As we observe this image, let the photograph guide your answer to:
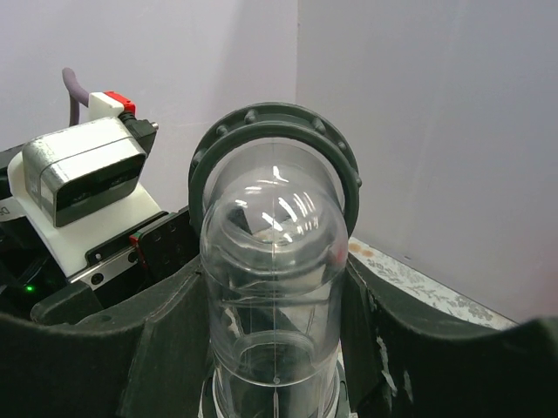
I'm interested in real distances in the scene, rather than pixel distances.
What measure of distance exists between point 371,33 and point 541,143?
0.399 meters

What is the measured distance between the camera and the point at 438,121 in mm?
705

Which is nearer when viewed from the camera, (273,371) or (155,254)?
(273,371)

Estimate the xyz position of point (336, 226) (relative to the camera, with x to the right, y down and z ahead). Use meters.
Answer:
(0.018, 0.004, 0.106)

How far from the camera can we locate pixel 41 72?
20.95 inches

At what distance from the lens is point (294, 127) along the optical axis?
11.3 cm

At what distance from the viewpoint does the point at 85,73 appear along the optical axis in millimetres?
574

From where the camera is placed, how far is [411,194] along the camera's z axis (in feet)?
2.651

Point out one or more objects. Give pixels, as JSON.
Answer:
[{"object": "clear elbow", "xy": [270, 252]}]

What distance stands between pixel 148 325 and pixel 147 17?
0.685 metres

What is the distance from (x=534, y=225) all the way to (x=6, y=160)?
784 mm

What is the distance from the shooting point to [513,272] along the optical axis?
0.702m

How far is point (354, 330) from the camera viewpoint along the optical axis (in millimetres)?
107

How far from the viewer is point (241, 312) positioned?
0.102 metres

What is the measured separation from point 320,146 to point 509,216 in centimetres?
70.8

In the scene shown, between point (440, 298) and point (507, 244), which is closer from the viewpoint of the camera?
point (507, 244)

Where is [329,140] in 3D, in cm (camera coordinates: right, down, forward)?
(1.7, -2.5, 11.9)

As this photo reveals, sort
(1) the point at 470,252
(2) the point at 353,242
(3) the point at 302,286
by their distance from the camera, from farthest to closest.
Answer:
(2) the point at 353,242
(1) the point at 470,252
(3) the point at 302,286
